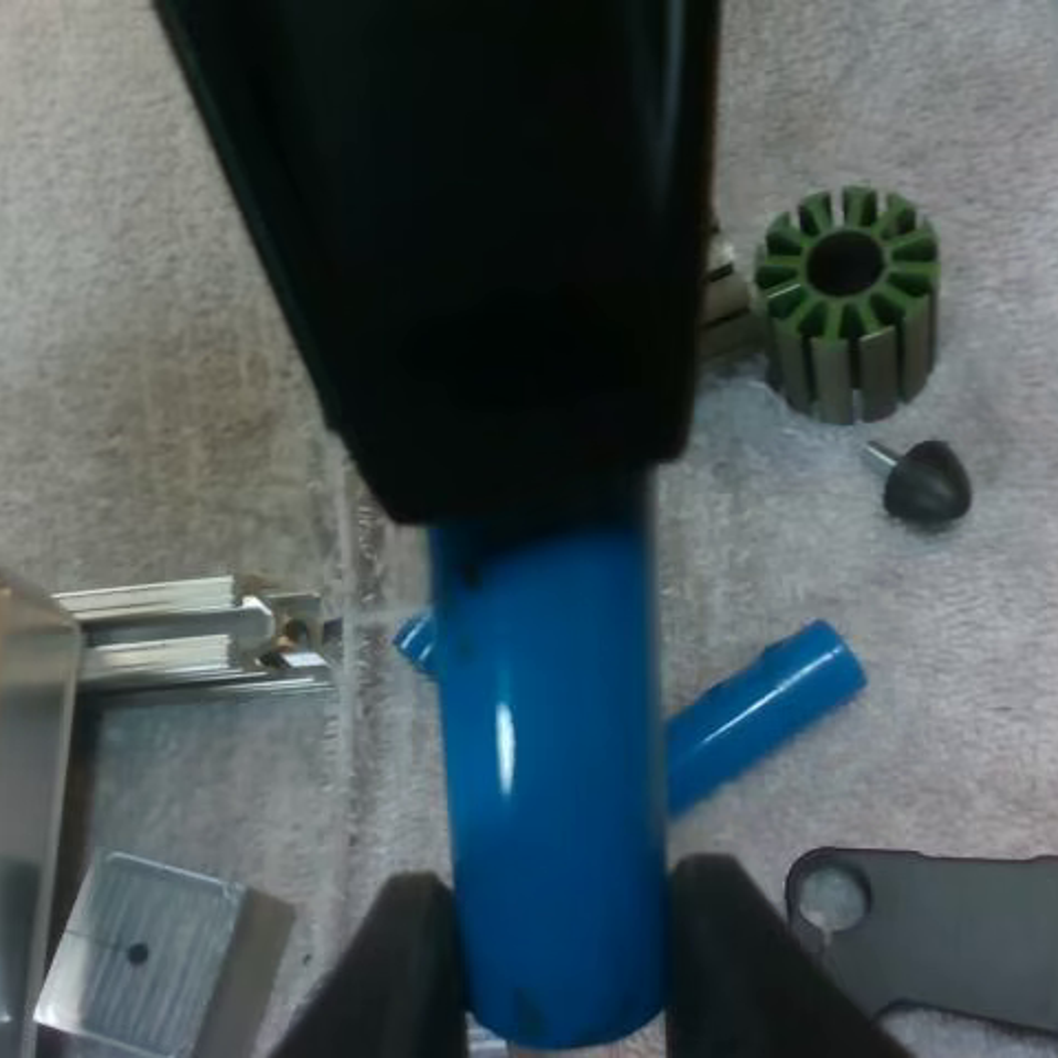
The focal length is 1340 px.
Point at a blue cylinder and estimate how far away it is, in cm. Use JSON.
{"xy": [543, 607], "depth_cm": 8.7}
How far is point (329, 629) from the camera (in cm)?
34.1
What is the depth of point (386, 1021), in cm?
7.7
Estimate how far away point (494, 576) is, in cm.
9.0
